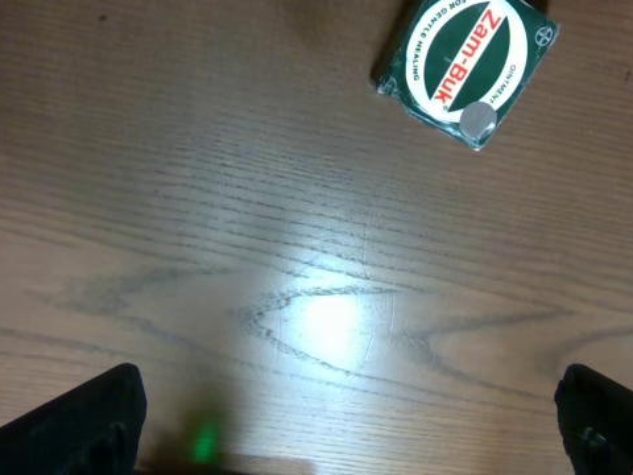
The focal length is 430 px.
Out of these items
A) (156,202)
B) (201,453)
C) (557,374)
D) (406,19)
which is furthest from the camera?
(201,453)

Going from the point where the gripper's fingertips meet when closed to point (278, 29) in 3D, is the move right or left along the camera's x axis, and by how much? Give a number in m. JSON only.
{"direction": "left", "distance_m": 0.024}

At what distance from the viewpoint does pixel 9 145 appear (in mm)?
238

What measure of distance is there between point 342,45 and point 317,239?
10.6 centimetres

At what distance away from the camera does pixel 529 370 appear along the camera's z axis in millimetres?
293

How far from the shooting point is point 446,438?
1.069 feet

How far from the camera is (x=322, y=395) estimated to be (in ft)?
1.014

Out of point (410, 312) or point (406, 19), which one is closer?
point (406, 19)

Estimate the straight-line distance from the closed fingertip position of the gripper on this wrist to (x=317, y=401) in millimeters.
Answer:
233

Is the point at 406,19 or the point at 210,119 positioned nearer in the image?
the point at 406,19

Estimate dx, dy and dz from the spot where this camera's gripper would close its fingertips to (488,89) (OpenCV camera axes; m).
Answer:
(0.073, -0.102, 0.095)

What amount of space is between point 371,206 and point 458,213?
0.168 feet

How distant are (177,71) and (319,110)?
0.240ft

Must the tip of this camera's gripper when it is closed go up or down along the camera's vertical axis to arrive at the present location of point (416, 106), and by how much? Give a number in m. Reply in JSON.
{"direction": "up", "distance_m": 0.095}

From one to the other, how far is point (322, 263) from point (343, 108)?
92 mm

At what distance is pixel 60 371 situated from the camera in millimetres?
307

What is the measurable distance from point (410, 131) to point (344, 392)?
0.189 metres

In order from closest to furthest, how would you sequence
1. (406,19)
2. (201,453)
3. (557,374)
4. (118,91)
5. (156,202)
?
(406,19), (118,91), (156,202), (557,374), (201,453)

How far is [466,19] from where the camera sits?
17.8cm

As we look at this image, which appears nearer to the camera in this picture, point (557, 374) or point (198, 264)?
point (198, 264)

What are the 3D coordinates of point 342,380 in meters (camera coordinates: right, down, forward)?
(0.019, 0.101, 0.302)

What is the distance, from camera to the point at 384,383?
30.2 centimetres

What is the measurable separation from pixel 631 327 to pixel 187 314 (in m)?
0.297

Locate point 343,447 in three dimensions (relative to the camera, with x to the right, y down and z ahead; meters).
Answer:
(0.022, 0.165, 0.333)

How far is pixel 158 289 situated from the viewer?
275 millimetres

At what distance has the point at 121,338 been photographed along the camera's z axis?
0.292m

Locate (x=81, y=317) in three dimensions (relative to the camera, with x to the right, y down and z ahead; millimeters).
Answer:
(-151, 51, 286)
